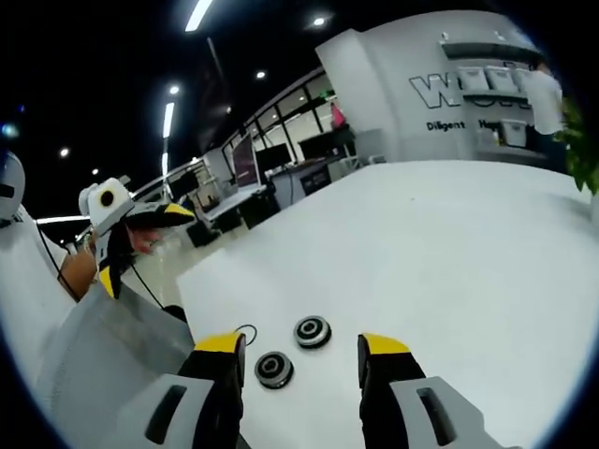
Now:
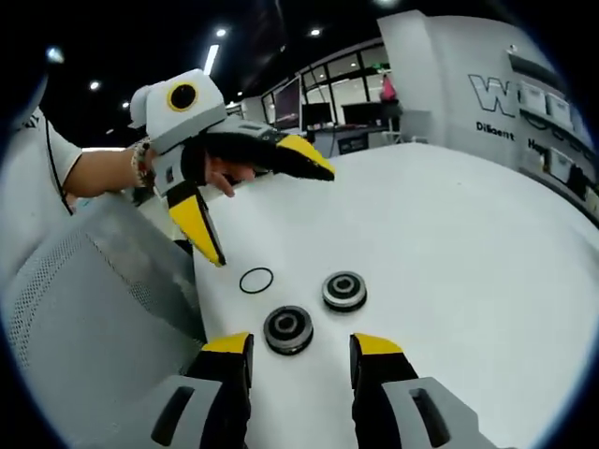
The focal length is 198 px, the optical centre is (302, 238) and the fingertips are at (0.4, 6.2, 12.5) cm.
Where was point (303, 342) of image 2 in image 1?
[286, 376]
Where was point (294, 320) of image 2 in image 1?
[276, 362]
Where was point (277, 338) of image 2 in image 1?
[265, 377]
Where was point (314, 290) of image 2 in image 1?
[288, 335]
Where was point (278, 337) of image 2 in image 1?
[266, 376]
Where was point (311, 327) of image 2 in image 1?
[290, 364]
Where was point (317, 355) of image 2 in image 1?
[300, 384]
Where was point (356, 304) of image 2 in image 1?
[322, 340]
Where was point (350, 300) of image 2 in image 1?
[317, 338]
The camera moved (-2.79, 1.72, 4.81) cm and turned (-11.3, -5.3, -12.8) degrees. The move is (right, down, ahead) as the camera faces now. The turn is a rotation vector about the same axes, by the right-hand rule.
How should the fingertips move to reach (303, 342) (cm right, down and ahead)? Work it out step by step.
In image 1: (286, 376)
Lens distortion: too large to triangulate
Depth by eye ≈ 14.0 cm
Right of the camera ≈ 0.1 cm
Down from the camera ≈ 8.2 cm
From the fingertips = (right, down, depth) - fingertips = (0.1, 8.2, 14.0) - (0.4, 6.2, 12.5) = (-0.3, 2.0, 1.5) cm
Between the fingers? no
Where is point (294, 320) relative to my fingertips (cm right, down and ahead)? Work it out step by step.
In image 1: (276, 362)
Lens distortion: too large to triangulate
Depth by eye ≈ 15.3 cm
Right of the camera ≈ -0.6 cm
Down from the camera ≈ 6.8 cm
From the fingertips = (right, down, depth) - fingertips = (-0.6, 6.8, 15.3) - (0.4, 6.2, 12.5) = (-1.0, 0.6, 2.8) cm
Between the fingers? no
